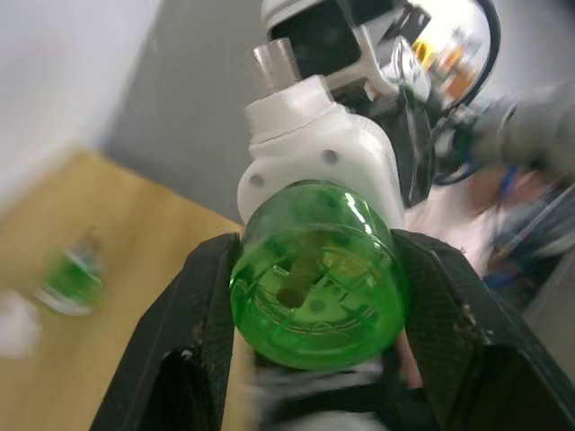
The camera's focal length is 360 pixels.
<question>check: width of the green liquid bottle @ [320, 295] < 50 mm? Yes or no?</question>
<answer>Yes</answer>
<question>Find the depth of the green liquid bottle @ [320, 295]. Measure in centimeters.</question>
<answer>8.4 cm from the camera.</answer>
